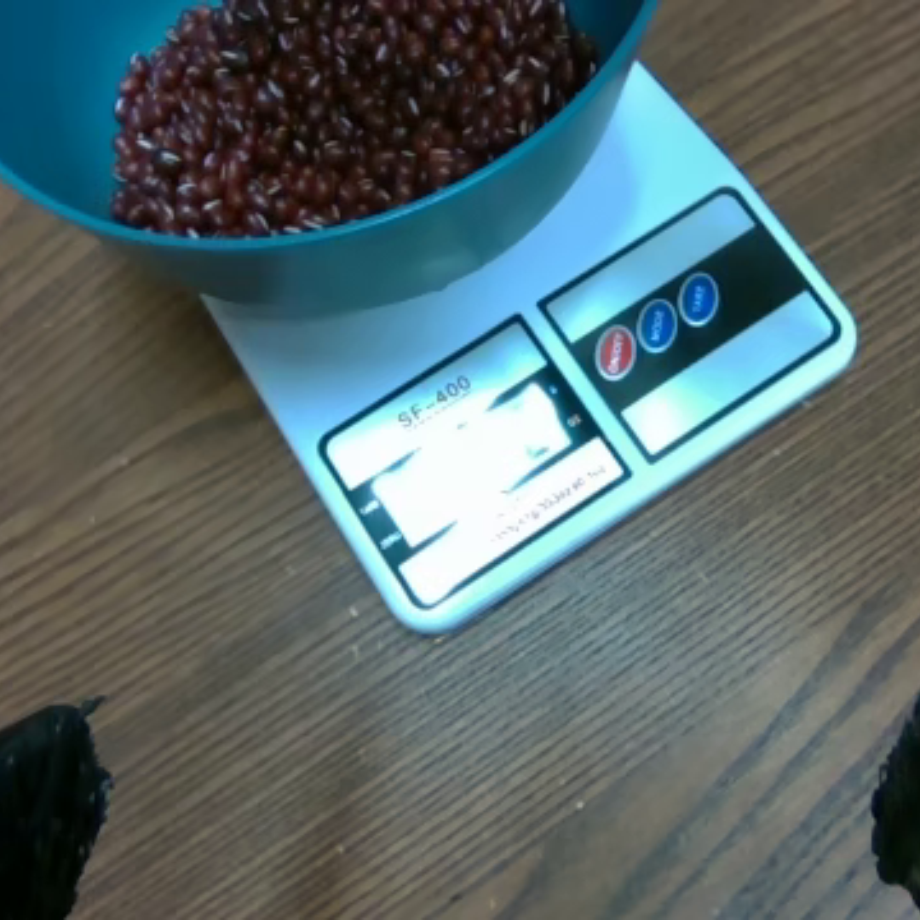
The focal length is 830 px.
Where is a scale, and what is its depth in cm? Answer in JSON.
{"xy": [499, 407], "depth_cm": 23.0}
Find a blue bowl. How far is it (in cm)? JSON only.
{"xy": [24, 54], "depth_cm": 19.7}
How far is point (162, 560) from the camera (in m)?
0.244
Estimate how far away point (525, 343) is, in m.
0.234
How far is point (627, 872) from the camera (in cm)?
20.9
